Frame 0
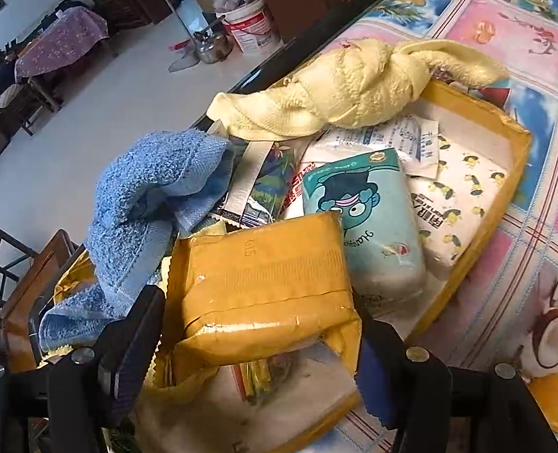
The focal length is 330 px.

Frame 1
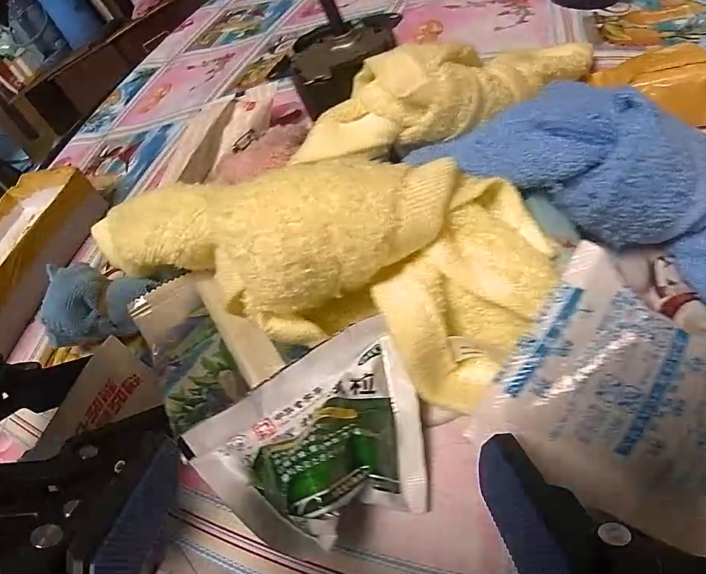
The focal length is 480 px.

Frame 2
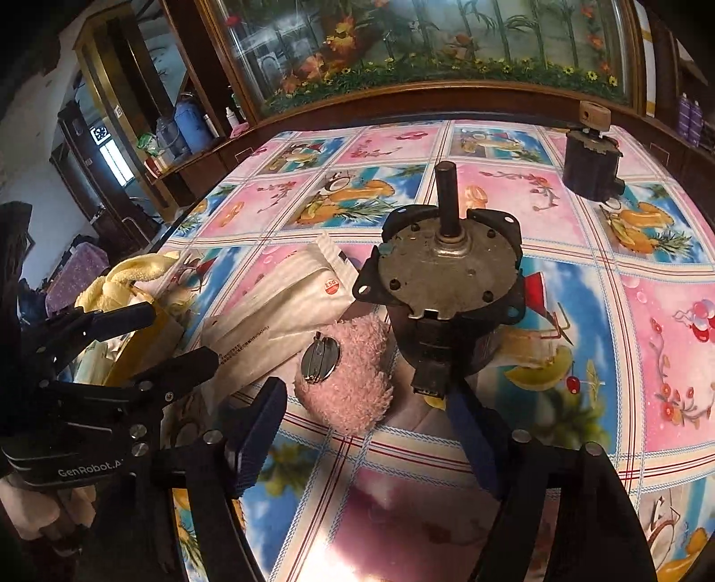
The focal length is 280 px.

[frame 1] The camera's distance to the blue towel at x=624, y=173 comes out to 13.0 centimetres.
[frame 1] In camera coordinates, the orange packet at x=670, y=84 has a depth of 16.7 centimetres.
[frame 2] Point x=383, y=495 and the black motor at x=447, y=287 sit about 9.4 centimetres from each other.
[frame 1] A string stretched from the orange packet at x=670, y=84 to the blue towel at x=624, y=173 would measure 9.1 centimetres.
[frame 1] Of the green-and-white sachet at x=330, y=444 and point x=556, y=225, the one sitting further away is point x=556, y=225.
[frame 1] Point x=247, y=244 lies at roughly 14.9 centimetres from the camera.
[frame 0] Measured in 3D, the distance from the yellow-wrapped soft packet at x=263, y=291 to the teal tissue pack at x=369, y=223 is 5.8 centimetres.
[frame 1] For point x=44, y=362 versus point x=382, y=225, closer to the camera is point x=382, y=225.
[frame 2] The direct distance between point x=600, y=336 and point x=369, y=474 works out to 14.7 centimetres.
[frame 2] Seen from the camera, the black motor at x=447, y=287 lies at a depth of 9.4 centimetres.
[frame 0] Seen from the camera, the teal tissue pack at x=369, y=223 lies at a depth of 13.5 centimetres.
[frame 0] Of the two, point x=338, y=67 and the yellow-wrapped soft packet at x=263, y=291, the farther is point x=338, y=67.
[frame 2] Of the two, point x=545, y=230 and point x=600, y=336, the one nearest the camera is point x=600, y=336.
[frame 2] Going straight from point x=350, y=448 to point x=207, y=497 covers 8.3 centimetres.
